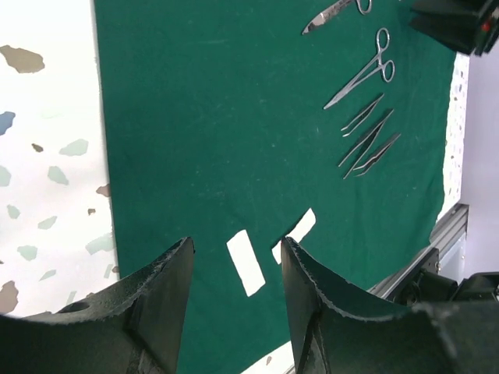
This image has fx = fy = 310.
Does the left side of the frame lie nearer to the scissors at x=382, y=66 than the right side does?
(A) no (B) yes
(A) no
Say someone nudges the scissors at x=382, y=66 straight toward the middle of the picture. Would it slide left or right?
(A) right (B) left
(B) left
